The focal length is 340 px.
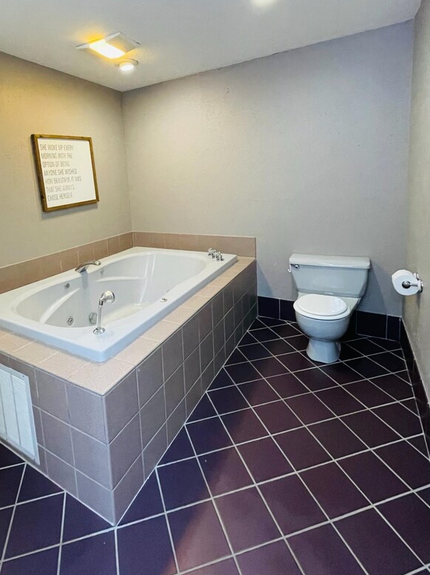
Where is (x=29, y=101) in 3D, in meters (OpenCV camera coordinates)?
(-1.27, -1.27, 2.34)

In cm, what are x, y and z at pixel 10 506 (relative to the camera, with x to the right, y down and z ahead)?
(-85, 90, 143)

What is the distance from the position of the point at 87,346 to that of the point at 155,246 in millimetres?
2074

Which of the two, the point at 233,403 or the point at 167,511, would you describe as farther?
the point at 233,403

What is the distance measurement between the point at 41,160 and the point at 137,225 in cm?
116

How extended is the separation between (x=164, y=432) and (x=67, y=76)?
2.64 metres

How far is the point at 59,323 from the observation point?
7.66 ft

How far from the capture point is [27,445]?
1585 mm

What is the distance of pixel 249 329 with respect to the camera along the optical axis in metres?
2.93

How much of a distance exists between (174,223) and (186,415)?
1928 millimetres

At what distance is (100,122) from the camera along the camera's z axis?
2.97 metres

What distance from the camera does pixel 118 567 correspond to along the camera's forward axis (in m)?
1.19

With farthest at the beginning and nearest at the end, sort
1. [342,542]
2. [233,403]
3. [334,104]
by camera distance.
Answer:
[334,104] > [233,403] > [342,542]

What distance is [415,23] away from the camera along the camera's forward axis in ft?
6.72

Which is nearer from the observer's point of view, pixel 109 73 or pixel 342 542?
pixel 342 542

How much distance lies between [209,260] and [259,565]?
204 centimetres

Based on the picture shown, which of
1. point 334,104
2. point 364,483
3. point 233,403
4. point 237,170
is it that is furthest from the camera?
point 237,170

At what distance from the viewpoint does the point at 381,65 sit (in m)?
2.23

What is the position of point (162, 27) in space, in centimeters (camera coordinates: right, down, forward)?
(-30, -151, 198)

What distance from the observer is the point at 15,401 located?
1.56 metres

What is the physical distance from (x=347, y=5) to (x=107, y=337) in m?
2.16

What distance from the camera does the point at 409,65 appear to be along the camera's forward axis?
7.08ft

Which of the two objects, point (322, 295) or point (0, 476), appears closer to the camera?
point (0, 476)
